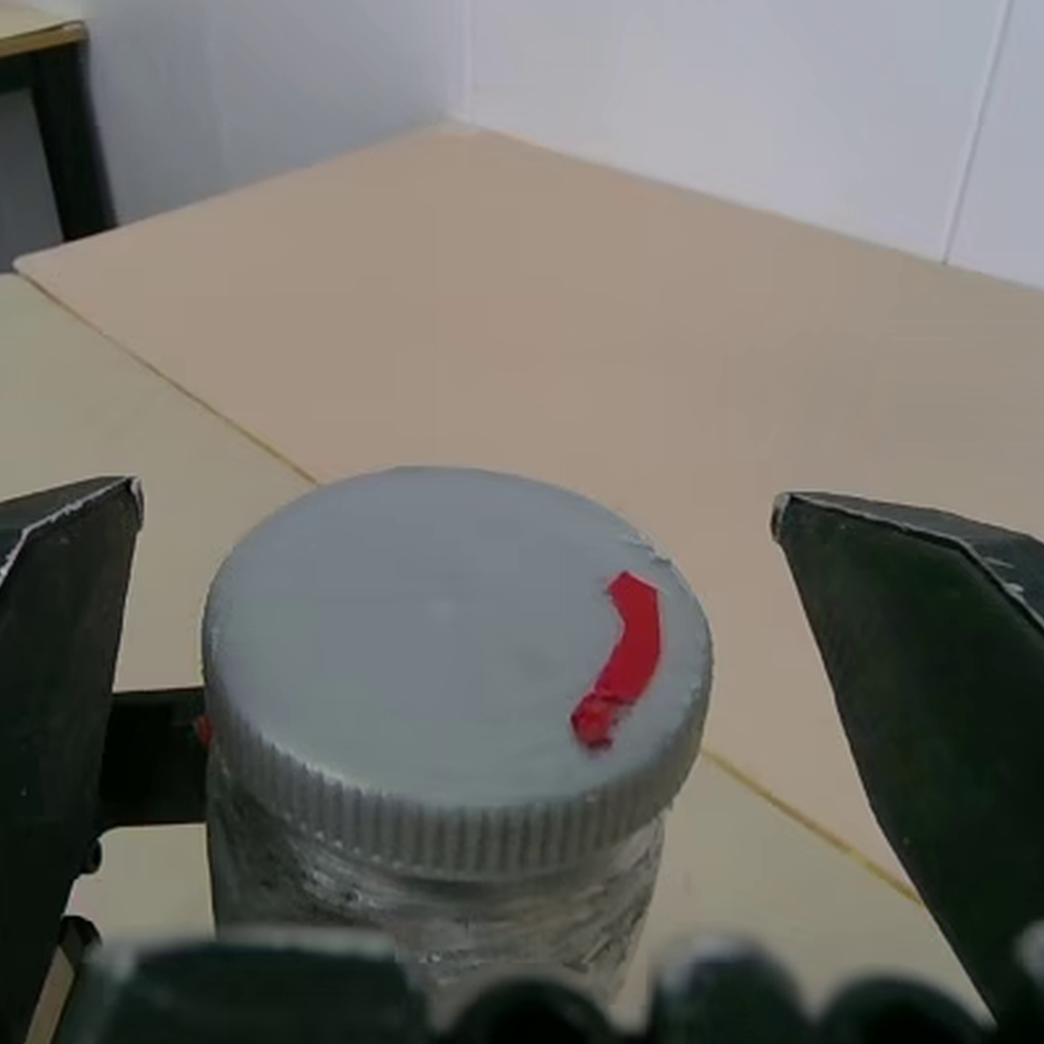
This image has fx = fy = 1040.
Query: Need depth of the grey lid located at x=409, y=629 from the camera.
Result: 8.2 centimetres.
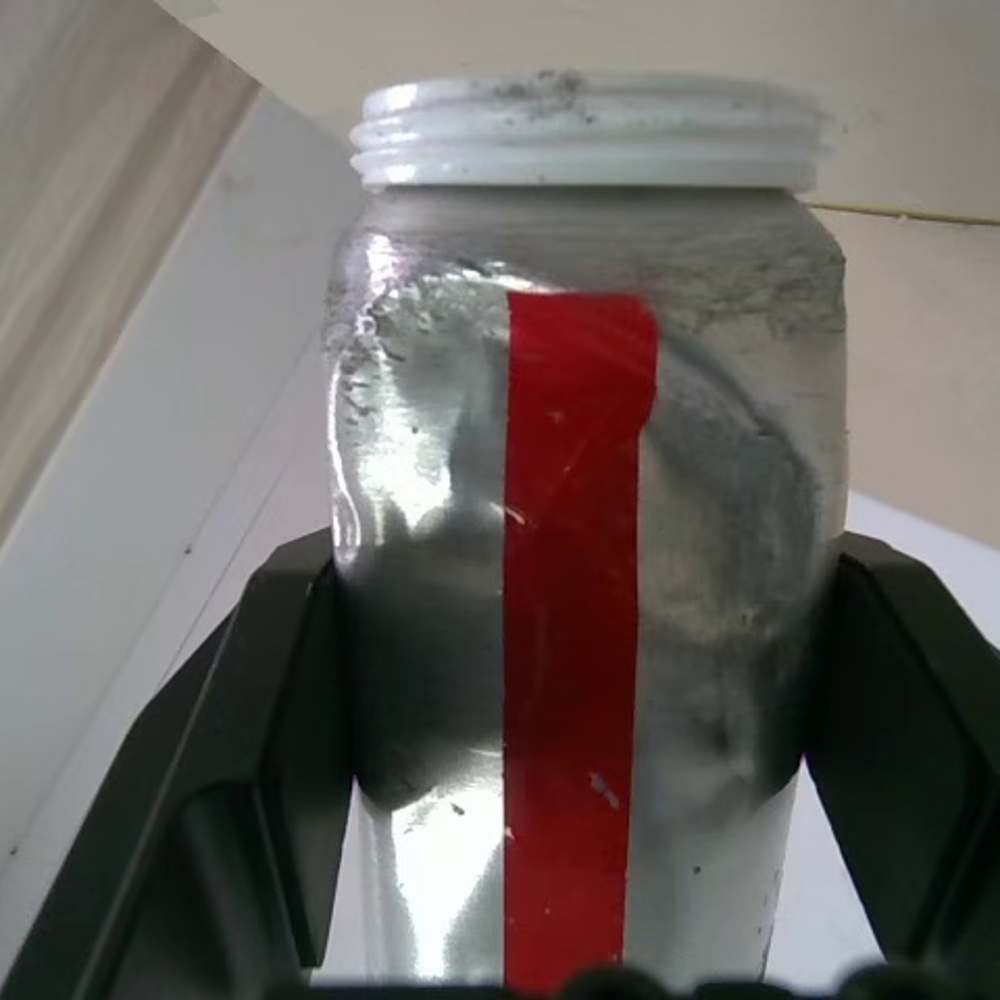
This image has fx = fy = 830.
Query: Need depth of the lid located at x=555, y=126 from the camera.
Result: 6.3 centimetres.
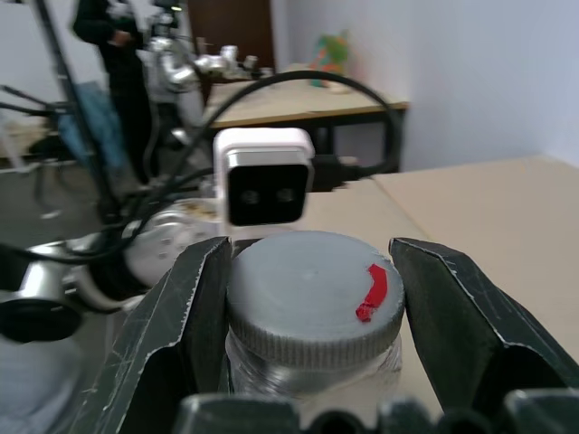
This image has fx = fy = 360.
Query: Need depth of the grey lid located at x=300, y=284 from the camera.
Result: 8.8 centimetres.
